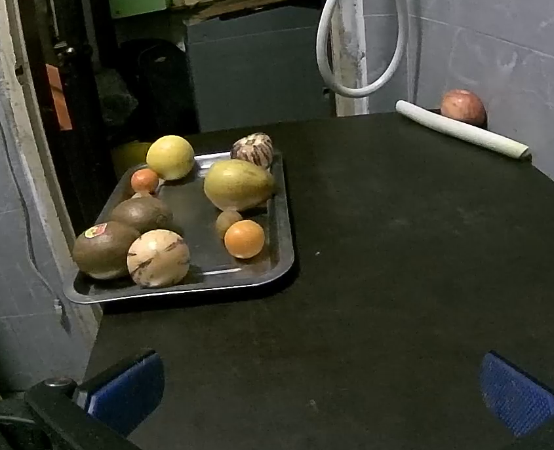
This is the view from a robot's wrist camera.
Prompt: As seen in the photo, which lies farther from the camera: the spot at column 524, row 424 or the black table at column 448, row 256?
Response: The black table at column 448, row 256

Prompt: the metal tray at column 280, row 272 vs the yellow mango at column 238, row 183, which is further away
Response: The yellow mango

Prompt: Tell me if the yellow citrus at column 171, row 157 is beyond 900 mm from the camera. (yes/no)
Response: No

Prompt: The spot at column 104, row 228 closer than the white roll at column 460, row 130? (yes/no)
Response: Yes

Prompt: depth from camera for the spot at column 224, row 88
Response: 1350 mm

Prompt: Compute the depth of the spot at column 313, row 292 in camera coordinates.
Response: 380 mm

Prompt: Where along the depth axis is the spot at column 191, row 287, counting from the camera?
Response: 382 mm

